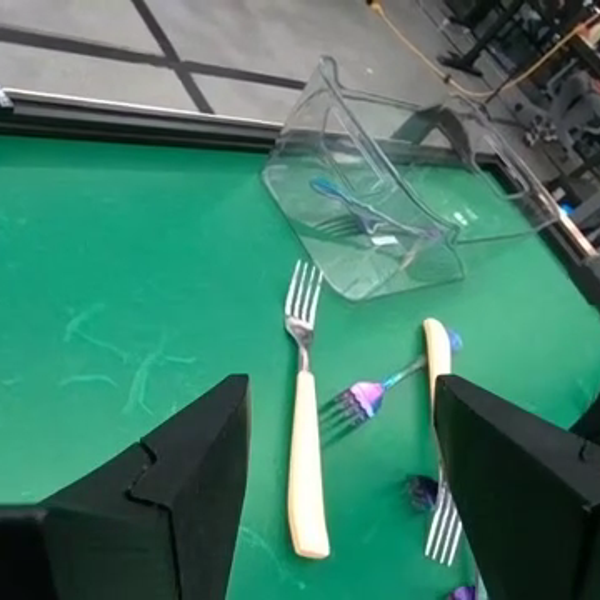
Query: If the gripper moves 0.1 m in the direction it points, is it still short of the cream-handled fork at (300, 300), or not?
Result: Yes.
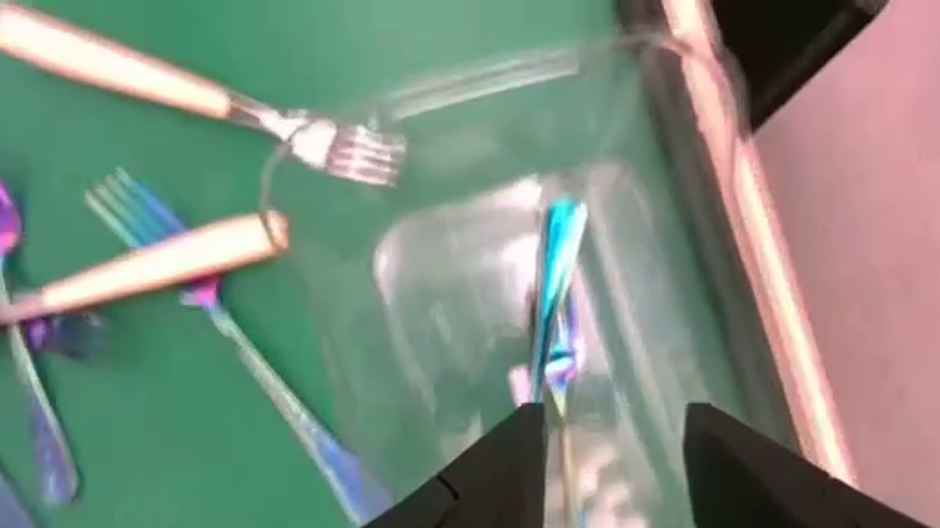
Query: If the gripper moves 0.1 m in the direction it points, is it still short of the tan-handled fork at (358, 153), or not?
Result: Yes.
